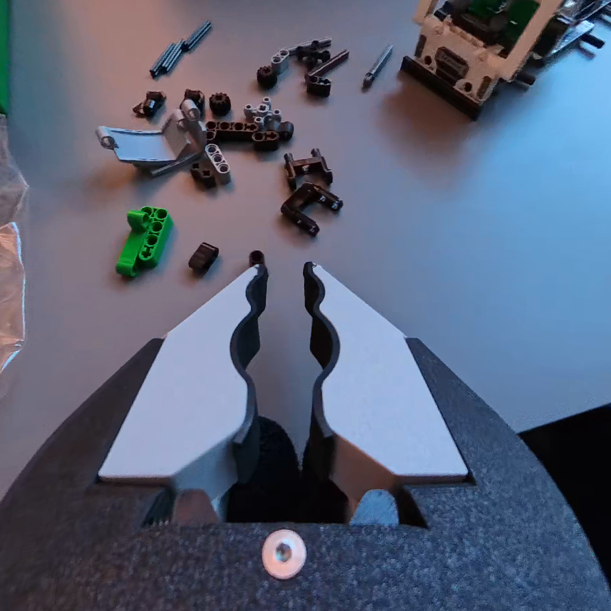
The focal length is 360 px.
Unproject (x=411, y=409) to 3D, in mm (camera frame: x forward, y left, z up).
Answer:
(77, -23, -22)

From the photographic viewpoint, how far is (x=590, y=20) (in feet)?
0.889

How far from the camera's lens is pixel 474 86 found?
21.6 centimetres

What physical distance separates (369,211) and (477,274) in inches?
2.53

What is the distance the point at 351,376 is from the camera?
0.085 m

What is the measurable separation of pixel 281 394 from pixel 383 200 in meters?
0.119

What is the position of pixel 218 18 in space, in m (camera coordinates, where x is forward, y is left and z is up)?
(0.258, 0.064, 0.210)

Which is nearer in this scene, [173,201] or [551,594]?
[551,594]

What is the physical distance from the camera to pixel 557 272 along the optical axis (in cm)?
18.6

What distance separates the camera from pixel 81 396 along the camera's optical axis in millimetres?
149

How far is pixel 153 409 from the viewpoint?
74 mm

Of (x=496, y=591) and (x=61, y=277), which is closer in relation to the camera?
(x=496, y=591)

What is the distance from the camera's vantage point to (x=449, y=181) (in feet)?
0.677

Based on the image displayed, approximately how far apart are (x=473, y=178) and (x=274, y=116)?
121 millimetres

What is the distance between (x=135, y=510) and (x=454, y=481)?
0.179 ft

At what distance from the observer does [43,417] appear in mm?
145

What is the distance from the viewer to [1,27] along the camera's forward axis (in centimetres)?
22.9

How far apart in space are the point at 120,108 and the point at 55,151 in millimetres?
49

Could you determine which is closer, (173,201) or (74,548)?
(74,548)

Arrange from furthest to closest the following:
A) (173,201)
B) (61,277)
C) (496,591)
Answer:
1. (173,201)
2. (61,277)
3. (496,591)

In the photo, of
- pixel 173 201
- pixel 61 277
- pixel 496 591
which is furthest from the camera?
pixel 173 201

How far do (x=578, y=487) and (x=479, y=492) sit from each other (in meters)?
0.156

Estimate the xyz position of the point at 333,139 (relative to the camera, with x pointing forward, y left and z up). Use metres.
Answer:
(0.216, -0.017, 0.100)
